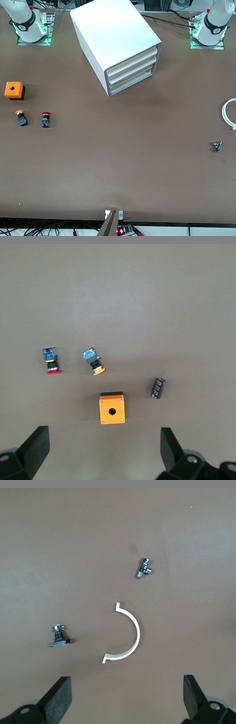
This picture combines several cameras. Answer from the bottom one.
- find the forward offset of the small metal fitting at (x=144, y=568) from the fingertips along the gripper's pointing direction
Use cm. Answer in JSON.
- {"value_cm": 41.2}
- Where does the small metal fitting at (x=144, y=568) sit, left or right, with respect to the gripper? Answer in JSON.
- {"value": "right"}
